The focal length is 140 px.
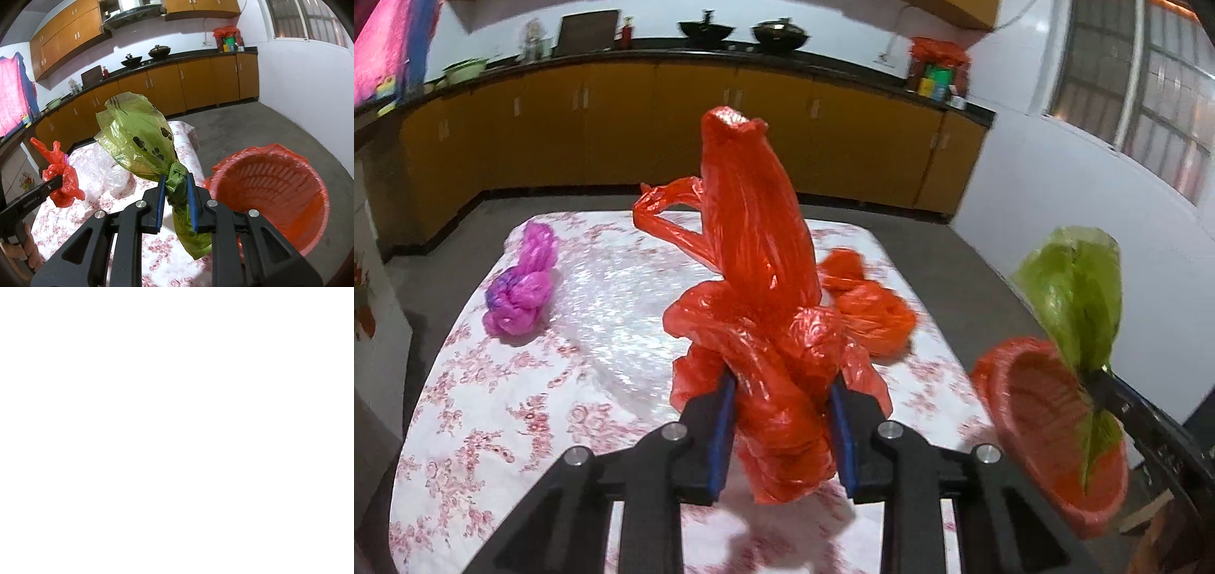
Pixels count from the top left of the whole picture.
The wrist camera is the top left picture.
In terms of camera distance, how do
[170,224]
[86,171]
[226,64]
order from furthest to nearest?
[226,64], [86,171], [170,224]

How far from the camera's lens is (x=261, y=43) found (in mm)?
1189

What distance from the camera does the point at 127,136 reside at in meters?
0.109

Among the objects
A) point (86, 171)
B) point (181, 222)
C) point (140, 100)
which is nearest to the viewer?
point (181, 222)

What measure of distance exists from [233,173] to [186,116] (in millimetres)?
1568

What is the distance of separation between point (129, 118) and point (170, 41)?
2219 millimetres

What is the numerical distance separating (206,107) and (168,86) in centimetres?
60.9

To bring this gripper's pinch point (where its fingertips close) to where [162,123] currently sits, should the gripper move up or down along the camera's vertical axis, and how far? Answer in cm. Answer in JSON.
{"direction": "up", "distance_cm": 5.6}

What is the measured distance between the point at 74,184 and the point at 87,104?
1.832m

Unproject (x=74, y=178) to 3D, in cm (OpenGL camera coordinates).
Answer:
(-16.4, -5.6, -16.7)

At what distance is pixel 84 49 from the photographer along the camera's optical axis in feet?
4.555

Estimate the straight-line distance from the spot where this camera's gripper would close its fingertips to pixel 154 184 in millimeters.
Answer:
181

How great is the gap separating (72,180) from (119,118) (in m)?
0.148

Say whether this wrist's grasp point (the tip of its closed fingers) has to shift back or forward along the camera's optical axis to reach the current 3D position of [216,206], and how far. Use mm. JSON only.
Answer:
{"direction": "back", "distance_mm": 57}

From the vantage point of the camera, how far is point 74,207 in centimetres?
25.8

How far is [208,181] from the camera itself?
0.878 ft

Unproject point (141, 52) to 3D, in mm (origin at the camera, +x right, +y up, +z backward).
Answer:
(-549, 1408, -1727)

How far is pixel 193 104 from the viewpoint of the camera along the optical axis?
174.2 cm

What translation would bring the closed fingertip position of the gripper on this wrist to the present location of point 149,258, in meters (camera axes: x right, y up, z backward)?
(-0.045, -0.145, -0.025)

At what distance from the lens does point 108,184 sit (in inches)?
10.51

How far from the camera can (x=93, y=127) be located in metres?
1.720

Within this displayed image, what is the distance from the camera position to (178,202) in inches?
4.30

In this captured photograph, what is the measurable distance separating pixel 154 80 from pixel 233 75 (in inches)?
41.39

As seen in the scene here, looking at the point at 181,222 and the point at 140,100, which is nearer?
the point at 181,222

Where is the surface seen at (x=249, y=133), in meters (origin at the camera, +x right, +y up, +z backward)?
(0.716, 0.101, -1.206)

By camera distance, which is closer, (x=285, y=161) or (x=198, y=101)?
(x=285, y=161)

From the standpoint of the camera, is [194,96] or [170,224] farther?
[194,96]
